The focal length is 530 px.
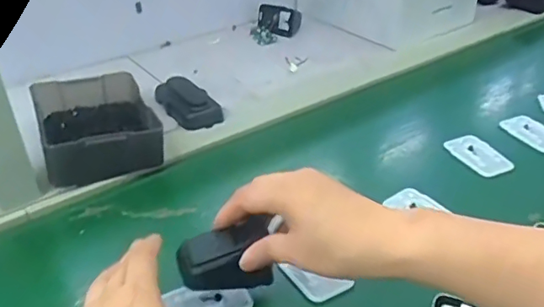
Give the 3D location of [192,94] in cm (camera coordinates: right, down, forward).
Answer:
(-9.6, -7.2, 64.4)

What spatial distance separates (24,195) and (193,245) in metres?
0.21

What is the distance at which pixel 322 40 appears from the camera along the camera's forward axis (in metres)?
0.83

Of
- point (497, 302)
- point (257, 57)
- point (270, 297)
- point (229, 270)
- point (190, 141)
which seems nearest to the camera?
point (497, 302)

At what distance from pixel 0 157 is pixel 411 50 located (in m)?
0.58

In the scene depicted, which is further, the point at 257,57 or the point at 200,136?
the point at 257,57

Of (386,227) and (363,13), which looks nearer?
(386,227)

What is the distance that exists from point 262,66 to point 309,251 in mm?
458

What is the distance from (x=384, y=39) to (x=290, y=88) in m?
0.20

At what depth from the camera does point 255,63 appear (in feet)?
2.46

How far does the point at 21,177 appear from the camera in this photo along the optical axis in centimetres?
49.3

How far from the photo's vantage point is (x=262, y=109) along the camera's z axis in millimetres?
654

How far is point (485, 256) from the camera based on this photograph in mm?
282

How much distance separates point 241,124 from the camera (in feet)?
2.05

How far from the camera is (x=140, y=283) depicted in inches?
12.39

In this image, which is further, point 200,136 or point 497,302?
point 200,136

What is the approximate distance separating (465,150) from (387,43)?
0.28 m

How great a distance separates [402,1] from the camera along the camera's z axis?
2.488 feet

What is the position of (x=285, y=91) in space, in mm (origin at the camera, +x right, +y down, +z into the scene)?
(18, -80, 693)

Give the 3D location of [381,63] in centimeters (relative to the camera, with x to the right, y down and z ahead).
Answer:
(16.0, -13.1, 77.7)

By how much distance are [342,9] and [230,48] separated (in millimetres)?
192

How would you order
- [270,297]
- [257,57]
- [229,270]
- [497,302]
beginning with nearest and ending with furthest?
[497,302] → [229,270] → [270,297] → [257,57]

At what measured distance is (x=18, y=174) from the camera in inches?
19.34
